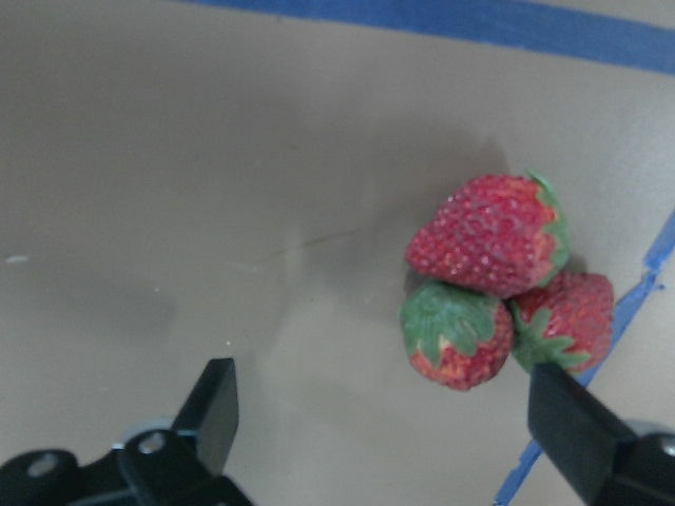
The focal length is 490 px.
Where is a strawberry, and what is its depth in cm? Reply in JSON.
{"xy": [496, 237], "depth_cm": 11.7}
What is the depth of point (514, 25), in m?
0.111
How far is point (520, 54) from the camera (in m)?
0.115
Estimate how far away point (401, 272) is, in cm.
14.8
